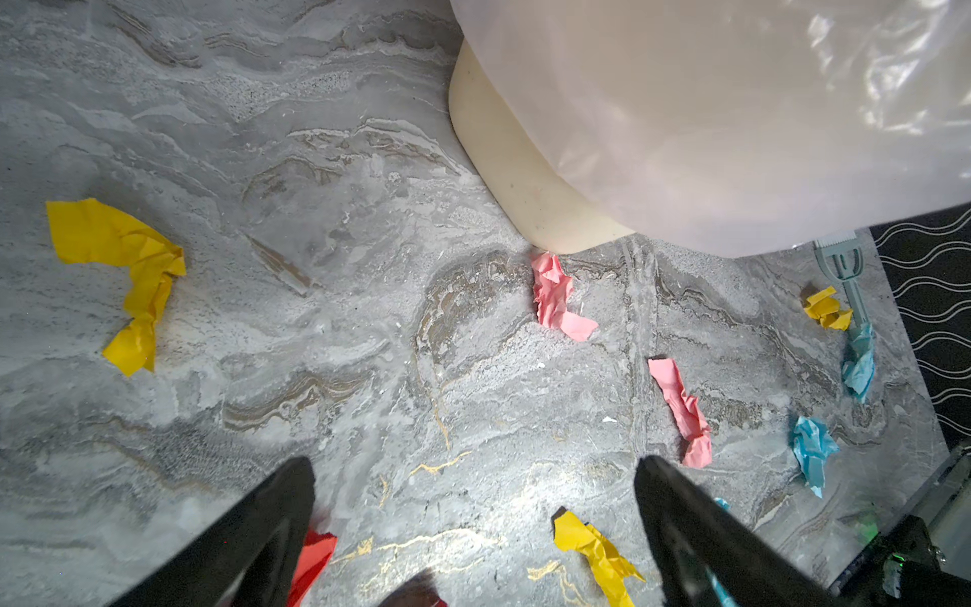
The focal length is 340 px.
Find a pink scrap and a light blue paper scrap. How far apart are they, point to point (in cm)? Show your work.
Pink scrap: pixel (554, 285), depth ≈ 28.5 cm
Light blue paper scrap: pixel (814, 445), depth ≈ 36.1 cm
Offset in the image plane ≈ 33.5 cm
Depth offset = 36.1 − 28.5 = 7.6 cm
Straight-line distance = √(offset in the image plane² + depth offset²) = √(33.5² + 7.6²) = 34.4 cm
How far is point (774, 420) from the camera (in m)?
0.378
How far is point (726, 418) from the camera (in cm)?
35.3
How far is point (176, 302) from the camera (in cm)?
20.4
